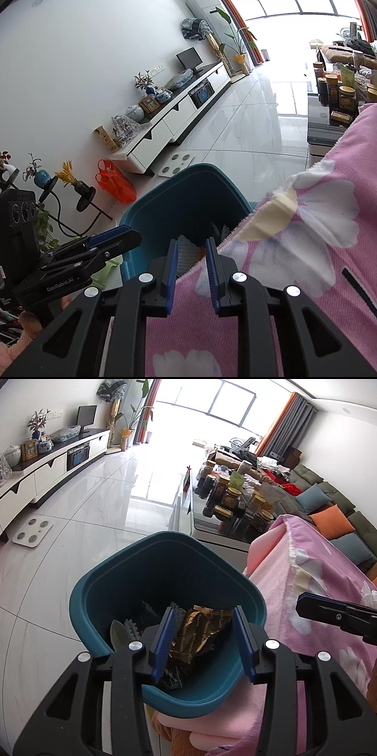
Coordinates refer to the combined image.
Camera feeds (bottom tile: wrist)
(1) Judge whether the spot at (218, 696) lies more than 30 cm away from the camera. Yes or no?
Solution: no
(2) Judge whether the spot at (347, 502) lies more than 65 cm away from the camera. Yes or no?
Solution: yes
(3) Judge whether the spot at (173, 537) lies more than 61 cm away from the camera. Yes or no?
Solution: no
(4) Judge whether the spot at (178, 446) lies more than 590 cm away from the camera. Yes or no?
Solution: no
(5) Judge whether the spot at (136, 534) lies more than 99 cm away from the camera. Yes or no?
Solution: yes
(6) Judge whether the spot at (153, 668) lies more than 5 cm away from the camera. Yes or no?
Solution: yes
